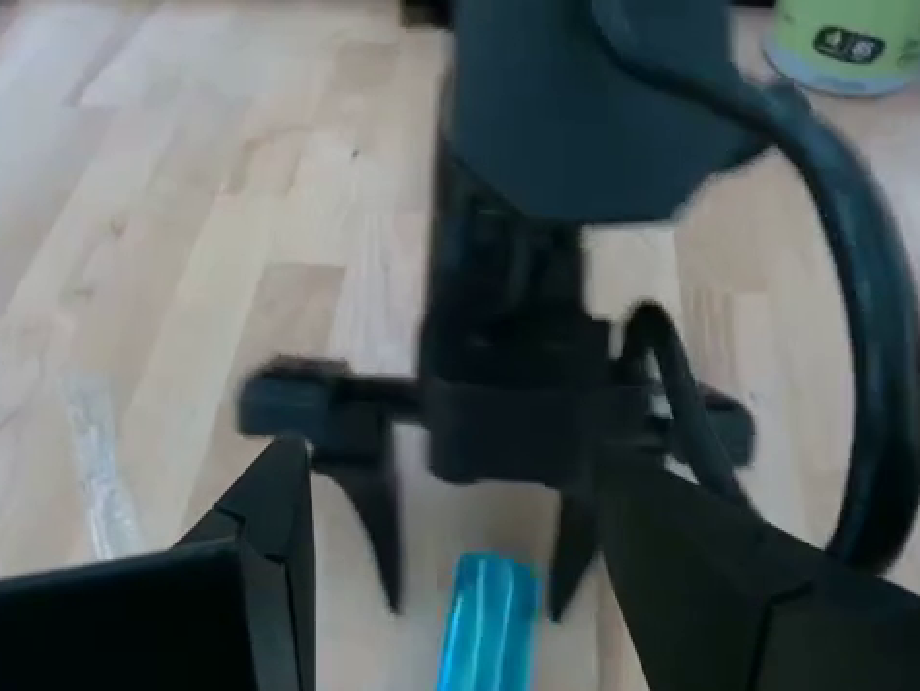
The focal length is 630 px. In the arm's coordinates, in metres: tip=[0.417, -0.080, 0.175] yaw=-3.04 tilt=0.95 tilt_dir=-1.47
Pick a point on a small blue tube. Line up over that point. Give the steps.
Small blue tube: pixel (486, 657)
Going straight down, the gripper lands at: (469, 640)
Error right in the image ≈ 0.005 m
Error up in the image ≈ -0.006 m
Image right, in the arm's axes = (cos(yaw), sin(yaw)) = (cos(-3.04), sin(-3.04)) = (-0.995, -0.101)
Image up, in the arm's axes = (-sin(yaw), cos(yaw)) = (0.101, -0.995)
Move = error right · image right + error up · image up = 0.005 · (-0.995, -0.101) + (-0.006) · (0.101, -0.995) = (-0.006, 0.005) m
Goal = tip + move = (0.417, -0.080) + (-0.006, 0.005) = (0.411, -0.075) m
Length of the move = √((-0.006)² + 0.005²) = 0.008 m
Lined up before the move (within 0.02 m)? 0.008 < 0.02, so yes
